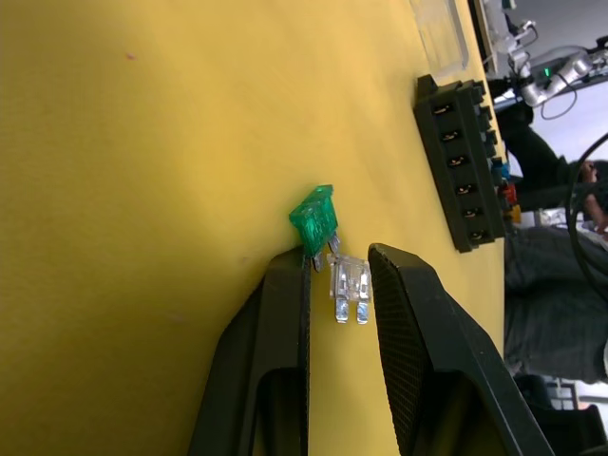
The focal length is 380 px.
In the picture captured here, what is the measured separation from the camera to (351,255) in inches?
4.65

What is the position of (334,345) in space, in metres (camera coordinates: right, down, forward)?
(0.009, 0.031, 0.100)

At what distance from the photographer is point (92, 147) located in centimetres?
6.1

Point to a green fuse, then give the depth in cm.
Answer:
(315, 216), 9.5 cm

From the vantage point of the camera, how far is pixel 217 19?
8.9 cm

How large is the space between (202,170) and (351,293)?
54mm

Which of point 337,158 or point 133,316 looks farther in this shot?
point 337,158

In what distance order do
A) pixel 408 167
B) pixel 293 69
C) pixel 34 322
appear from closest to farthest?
pixel 34 322 → pixel 293 69 → pixel 408 167

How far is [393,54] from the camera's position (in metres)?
0.200

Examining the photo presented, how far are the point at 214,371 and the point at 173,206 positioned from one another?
3.1 cm

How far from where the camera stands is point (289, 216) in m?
0.095

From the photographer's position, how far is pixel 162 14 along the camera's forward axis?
0.076 meters

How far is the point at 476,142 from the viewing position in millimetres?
194

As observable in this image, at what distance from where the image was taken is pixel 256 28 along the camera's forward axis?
0.101 metres

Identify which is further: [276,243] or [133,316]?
[276,243]

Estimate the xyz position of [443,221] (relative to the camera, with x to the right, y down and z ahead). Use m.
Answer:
(0.080, -0.003, 0.210)

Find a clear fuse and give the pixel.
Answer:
[351,284]

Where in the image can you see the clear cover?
[440, 33]

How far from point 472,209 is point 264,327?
18.2 cm
